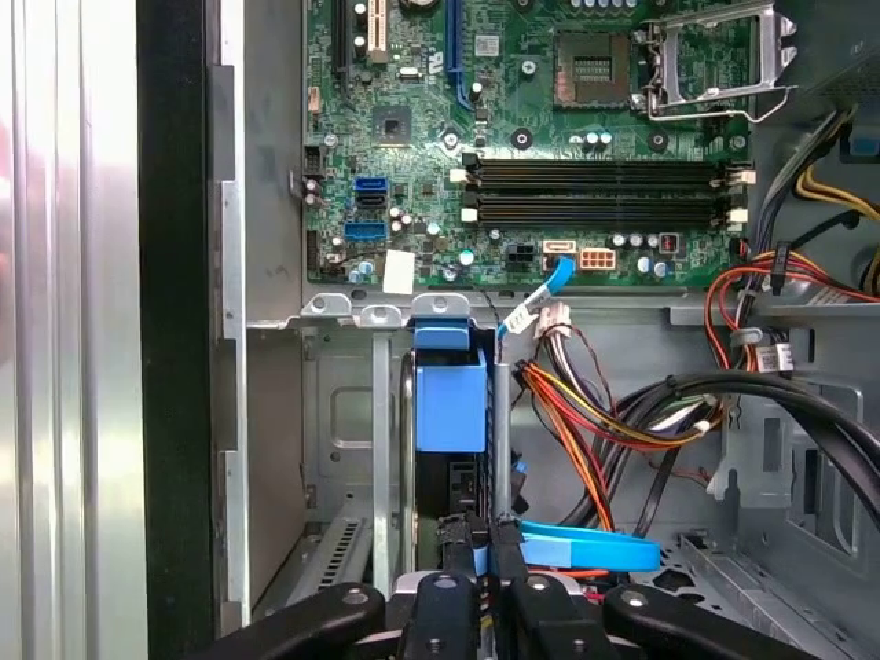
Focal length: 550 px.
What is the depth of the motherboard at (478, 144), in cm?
30.2
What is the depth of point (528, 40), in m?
0.30
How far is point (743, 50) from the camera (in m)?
0.29
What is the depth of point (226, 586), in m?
0.16
